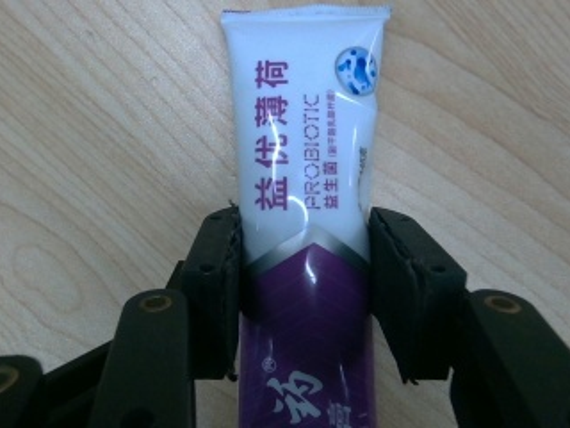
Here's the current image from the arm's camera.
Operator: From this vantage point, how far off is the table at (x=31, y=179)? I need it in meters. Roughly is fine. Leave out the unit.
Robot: 0.11
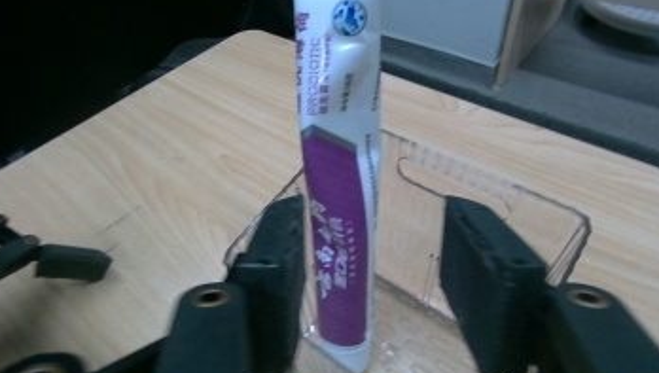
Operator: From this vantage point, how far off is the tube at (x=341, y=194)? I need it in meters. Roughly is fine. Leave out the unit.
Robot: 0.16
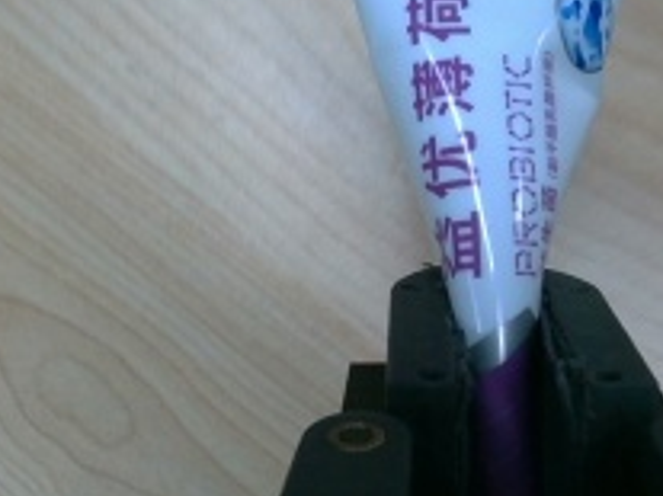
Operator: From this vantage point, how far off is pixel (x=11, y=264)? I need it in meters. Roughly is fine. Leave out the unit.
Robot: 0.16
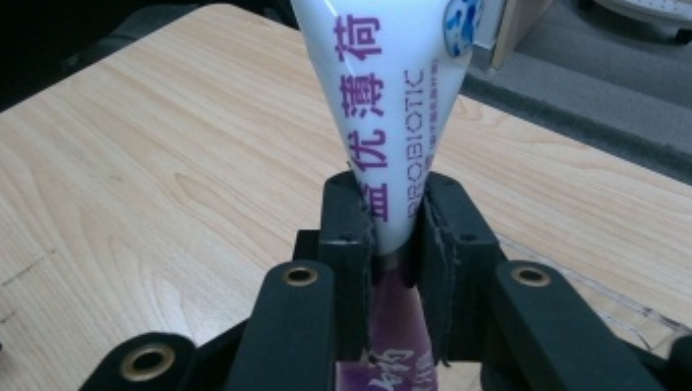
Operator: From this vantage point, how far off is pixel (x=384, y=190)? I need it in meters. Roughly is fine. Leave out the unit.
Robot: 0.09
